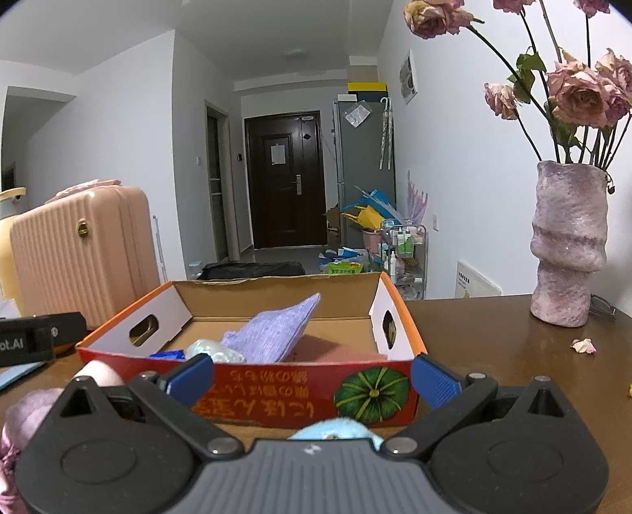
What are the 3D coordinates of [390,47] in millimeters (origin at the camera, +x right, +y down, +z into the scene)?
(666, -1906, 2204)

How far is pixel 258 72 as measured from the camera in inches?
146.89

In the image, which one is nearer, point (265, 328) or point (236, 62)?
point (265, 328)

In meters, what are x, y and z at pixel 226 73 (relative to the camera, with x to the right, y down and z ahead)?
(-1.227, -2.594, 3.563)

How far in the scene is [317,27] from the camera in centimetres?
252.6

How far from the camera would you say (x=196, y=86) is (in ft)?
8.984

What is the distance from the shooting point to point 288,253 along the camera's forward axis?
4.459 meters

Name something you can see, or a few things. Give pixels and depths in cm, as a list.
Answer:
- lavender woven cloth [276, 333]: 26.4 cm
- brown wooden table [497, 349]: 31.3 cm

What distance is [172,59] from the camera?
7.093 feet

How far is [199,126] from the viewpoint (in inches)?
115.54

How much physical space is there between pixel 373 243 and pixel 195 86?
2.483m

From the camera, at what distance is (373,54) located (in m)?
2.951

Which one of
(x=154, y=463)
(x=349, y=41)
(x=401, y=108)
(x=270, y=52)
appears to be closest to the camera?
(x=154, y=463)

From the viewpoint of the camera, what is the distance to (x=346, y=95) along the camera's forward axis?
2637 millimetres

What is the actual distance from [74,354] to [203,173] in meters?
3.042

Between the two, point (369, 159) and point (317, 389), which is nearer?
point (317, 389)

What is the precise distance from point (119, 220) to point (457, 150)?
4.439ft

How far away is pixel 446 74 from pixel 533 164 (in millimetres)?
810
